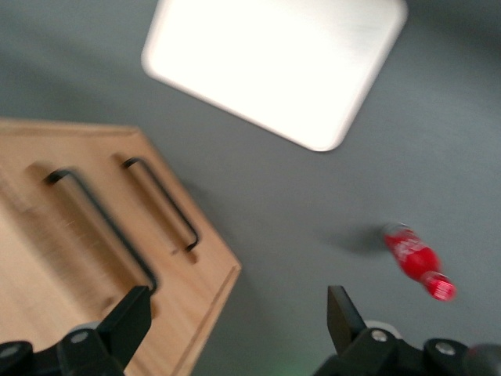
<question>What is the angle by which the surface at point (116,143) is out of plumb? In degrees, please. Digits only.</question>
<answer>1</answer>
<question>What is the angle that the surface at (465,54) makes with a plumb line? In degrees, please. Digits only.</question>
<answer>90</answer>
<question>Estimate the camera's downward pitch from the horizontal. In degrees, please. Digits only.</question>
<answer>75</answer>
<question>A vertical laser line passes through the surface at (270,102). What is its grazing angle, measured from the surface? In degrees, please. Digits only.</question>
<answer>89</answer>
